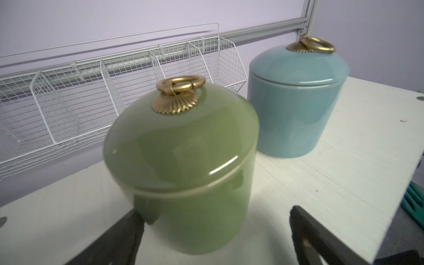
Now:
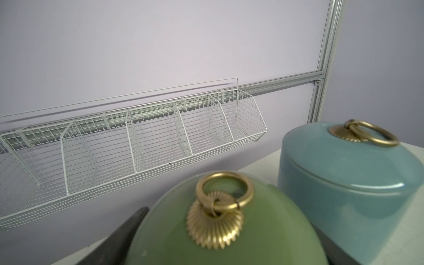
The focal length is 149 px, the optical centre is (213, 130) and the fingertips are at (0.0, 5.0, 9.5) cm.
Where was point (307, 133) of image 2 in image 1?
[271, 52]
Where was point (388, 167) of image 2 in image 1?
[325, 67]
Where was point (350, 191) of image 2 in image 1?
[296, 88]
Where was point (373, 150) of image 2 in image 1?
[316, 57]
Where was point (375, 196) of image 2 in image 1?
[314, 88]
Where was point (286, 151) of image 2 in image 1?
[252, 70]
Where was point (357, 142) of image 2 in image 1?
[305, 51]
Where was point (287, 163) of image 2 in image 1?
[253, 82]
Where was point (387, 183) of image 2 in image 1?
[323, 78]
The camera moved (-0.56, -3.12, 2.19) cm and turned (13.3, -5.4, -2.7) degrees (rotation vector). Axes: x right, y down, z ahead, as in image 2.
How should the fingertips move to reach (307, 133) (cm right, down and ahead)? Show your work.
In image 1: (271, 52)
Lens distortion: small, but non-square pixels can throw off triangulation
Estimated depth ≈ 11.0 cm
Right of the camera = (x - centre x) * depth / focal length = (307 - 213) * 11.0 / 149 = 6.9 cm
Down from the camera = (y - centre y) * depth / focal length = (133 - 130) * 11.0 / 149 = 0.2 cm
From the fingertips = (right, down, depth) - fingertips = (6.9, 0.2, 11.0) - (0.0, 5.0, 9.5) = (6.9, -4.8, 1.5) cm
Between the fingers? no
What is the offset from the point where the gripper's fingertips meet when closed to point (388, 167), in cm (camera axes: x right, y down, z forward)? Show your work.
In image 1: (325, 67)
Lens distortion: small, but non-square pixels can throw off triangulation
Estimated depth ≈ 8.0 cm
Right of the camera ≈ 9.4 cm
Down from the camera ≈ 1.8 cm
From the fingertips = (right, down, depth) - fingertips = (9.4, 1.8, 8.0) - (0.0, 5.0, 9.5) = (9.4, -3.2, -1.5) cm
Between the fingers? no
